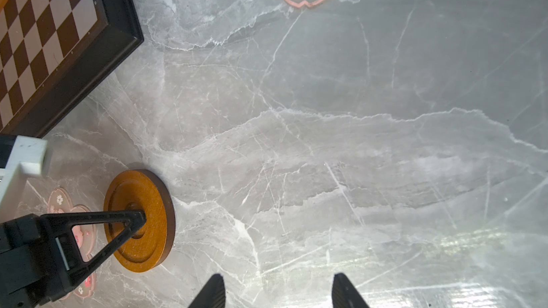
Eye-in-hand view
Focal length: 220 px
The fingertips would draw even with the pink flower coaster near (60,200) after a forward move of 211 mm.
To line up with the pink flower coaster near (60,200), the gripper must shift left.
